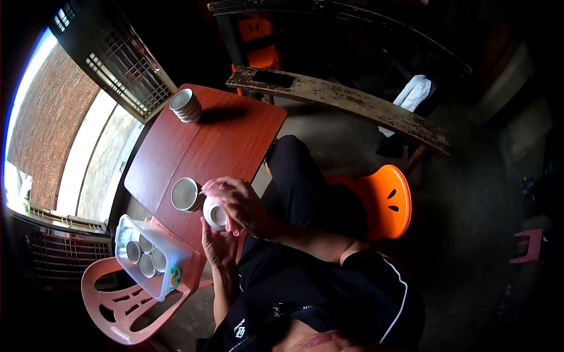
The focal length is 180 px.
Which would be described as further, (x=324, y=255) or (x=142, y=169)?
(x=142, y=169)

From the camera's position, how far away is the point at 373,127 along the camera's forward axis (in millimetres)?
1141

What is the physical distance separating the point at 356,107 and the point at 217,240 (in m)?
0.67

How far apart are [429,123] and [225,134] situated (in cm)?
89.5

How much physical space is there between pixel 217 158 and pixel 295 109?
0.87 metres

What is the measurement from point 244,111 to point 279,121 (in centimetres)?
14.0

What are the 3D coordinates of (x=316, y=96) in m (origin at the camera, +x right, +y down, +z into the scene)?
(0.140, -0.316, 0.673)

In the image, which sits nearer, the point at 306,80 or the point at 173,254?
the point at 173,254

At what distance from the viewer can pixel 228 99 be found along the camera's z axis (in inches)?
26.35

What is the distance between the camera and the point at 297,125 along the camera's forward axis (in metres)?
1.26

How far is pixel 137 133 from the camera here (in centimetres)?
121.6

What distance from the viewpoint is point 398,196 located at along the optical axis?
566 millimetres

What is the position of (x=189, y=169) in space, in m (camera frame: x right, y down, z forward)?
(-0.339, -0.020, 0.602)

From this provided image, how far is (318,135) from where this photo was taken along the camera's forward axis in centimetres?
123.3

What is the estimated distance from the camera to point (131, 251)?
50.5 cm

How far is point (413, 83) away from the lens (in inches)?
21.17

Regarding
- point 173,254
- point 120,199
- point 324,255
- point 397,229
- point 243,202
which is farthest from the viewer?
point 120,199

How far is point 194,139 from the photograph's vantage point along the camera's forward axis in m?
0.63

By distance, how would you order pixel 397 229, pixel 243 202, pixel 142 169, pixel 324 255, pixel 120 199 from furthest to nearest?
pixel 120 199 > pixel 142 169 > pixel 397 229 > pixel 324 255 > pixel 243 202

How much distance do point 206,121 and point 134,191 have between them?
1.497ft

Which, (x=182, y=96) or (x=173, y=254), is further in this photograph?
(x=182, y=96)

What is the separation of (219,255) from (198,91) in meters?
0.69

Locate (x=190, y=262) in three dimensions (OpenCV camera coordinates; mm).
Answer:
(-365, 350, 590)
